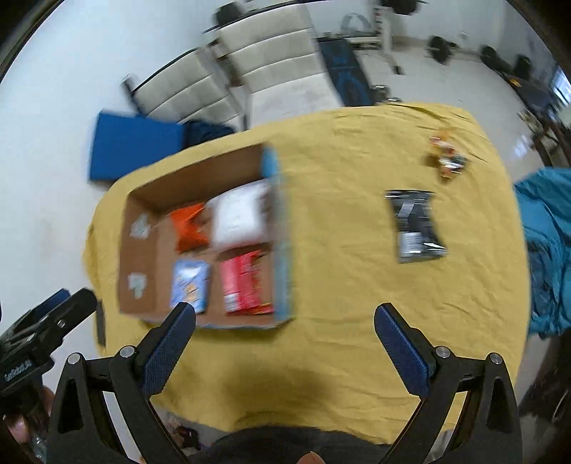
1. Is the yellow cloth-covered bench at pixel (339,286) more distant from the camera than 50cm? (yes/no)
No.
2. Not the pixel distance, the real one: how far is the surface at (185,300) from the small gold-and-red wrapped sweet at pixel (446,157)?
Approx. 53.0cm.
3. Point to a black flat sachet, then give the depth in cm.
(416,225), 29.9cm
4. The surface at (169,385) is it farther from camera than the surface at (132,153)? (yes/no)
No.
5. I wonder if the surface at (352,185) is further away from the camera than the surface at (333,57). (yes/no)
No.
